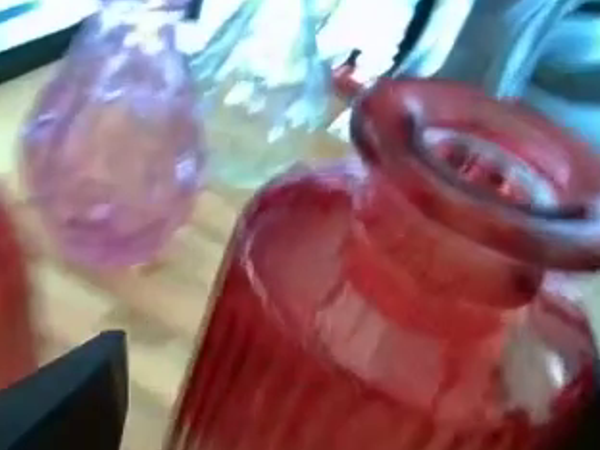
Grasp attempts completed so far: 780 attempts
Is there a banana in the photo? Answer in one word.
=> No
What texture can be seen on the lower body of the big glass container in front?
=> It has vertical ribs running down its side.
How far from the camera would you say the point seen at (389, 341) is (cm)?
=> I'd say 7.1 cm.
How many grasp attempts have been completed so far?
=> So far, 780 grasp attempts have been completed.
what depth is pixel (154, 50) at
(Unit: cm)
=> Roughly 17.4 cm.
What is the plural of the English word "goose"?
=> Geese
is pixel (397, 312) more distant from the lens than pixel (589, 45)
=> Nope.
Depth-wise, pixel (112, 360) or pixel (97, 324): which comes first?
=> Pixel (112, 360) sits closer.
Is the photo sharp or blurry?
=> The photo is blurry, with soft edges throughout.
